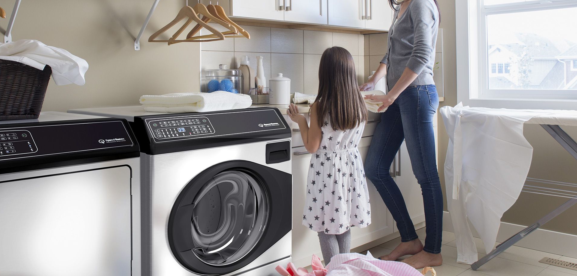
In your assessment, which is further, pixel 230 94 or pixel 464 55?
pixel 464 55

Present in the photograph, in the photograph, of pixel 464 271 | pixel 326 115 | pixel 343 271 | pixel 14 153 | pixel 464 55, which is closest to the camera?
pixel 14 153

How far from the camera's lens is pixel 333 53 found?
205cm

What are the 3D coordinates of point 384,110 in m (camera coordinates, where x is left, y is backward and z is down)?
(-0.45, -2.39, -0.13)

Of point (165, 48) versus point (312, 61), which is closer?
point (165, 48)

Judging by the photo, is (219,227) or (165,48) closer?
(219,227)

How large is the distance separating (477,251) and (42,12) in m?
2.44

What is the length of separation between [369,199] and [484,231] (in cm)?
56

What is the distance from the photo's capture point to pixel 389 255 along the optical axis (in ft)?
8.51

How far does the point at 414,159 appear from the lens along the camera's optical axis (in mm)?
2498

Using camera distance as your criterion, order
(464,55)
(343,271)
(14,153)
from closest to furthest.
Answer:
(14,153)
(343,271)
(464,55)

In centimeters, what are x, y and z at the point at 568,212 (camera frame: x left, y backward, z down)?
(-152, -280, 41)

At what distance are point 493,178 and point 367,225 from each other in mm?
611

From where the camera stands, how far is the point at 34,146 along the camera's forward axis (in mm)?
1335

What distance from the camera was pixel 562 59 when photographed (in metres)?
2.87

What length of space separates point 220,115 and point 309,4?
1.15 meters

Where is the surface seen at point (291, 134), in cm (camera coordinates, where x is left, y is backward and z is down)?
(-1, -201, -1)

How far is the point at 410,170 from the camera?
292 centimetres

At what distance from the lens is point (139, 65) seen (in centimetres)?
229

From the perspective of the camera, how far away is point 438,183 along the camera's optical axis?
253cm

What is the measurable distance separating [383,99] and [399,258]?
874 millimetres

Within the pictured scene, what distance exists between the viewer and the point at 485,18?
123 inches

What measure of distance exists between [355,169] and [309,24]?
1.02 m
